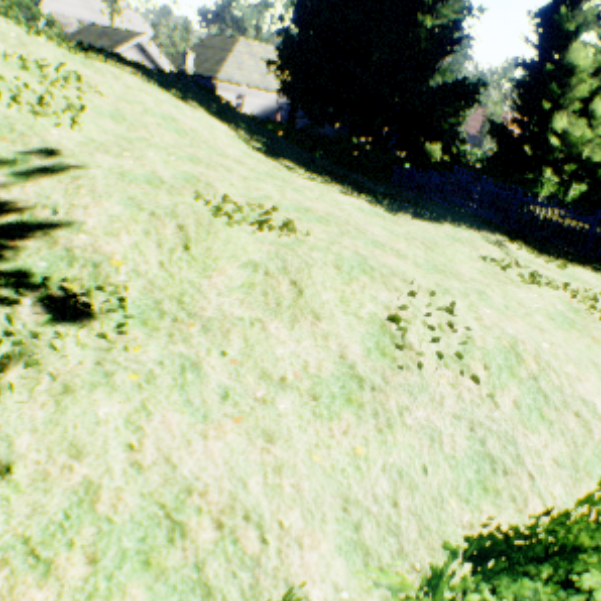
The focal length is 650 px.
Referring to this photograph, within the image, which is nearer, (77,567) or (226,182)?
(77,567)

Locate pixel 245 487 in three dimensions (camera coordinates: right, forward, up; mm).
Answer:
(-385, 5059, -1422)

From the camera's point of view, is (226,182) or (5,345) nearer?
(5,345)

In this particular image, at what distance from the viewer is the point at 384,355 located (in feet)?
21.1

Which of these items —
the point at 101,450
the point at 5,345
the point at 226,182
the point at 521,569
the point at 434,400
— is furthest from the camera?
the point at 226,182

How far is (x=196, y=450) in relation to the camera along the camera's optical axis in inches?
205

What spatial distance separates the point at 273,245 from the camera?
7.50 m

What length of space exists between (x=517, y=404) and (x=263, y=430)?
2.71 m

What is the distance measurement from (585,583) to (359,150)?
3108 cm

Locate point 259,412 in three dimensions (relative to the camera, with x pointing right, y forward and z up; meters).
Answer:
(-0.31, 5.61, -0.95)

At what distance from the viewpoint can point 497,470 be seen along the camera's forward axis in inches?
229

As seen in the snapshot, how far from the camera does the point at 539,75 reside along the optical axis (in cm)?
3966

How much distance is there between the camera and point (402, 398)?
19.9 feet

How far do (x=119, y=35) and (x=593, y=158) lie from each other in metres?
41.9

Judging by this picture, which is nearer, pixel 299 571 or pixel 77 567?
pixel 77 567

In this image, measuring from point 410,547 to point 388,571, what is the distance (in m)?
2.73

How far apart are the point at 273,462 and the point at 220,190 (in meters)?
4.93

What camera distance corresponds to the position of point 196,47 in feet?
239

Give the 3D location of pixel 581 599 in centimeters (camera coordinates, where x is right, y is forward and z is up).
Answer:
(119, 253, -128)

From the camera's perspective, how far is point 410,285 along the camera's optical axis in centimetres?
765

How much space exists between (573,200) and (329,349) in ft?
129

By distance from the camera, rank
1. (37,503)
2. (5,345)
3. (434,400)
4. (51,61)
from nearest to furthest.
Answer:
1. (37,503)
2. (5,345)
3. (434,400)
4. (51,61)

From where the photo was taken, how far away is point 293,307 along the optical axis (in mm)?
6713
